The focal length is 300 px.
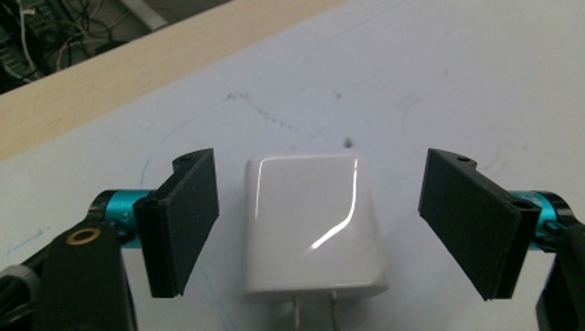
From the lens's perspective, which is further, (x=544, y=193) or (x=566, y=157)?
(x=566, y=157)

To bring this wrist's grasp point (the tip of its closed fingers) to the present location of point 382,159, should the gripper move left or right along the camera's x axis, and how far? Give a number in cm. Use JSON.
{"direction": "right", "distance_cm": 3.4}

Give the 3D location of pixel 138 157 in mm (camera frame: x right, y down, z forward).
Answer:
(-74, -4, 143)

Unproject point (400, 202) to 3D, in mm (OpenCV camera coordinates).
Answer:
(48, 16, 133)

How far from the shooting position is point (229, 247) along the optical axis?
121mm

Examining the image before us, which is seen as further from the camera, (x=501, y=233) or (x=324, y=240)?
(x=324, y=240)

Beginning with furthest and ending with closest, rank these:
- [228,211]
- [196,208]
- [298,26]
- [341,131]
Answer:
[298,26]
[341,131]
[228,211]
[196,208]

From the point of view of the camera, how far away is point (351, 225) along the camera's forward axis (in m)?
0.103

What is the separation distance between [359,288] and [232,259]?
5.1cm

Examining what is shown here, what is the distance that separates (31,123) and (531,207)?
0.218m

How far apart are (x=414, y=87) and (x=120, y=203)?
0.515 feet

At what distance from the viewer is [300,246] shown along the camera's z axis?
10.0 centimetres

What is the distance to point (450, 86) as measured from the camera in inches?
6.76

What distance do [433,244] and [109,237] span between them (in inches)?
4.57

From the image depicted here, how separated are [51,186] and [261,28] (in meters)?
0.148

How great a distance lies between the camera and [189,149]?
0.146 meters

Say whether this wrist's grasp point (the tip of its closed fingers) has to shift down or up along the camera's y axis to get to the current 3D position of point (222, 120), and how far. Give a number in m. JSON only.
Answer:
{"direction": "up", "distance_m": 0.031}

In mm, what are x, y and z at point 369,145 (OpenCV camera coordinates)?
(38, -10, 149)

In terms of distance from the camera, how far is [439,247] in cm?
12.3

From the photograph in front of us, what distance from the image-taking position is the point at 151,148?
0.145 metres

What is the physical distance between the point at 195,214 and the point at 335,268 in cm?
4.7

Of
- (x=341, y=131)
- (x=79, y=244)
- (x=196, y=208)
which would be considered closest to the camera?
(x=79, y=244)

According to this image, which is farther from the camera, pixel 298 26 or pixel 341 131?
pixel 298 26

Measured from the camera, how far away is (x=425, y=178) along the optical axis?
0.326ft

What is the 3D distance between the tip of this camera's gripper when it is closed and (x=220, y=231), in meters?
0.046

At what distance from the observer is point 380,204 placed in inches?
5.22

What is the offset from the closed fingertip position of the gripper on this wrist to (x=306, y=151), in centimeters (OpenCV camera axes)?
(-0.3, -1.5, 3.3)
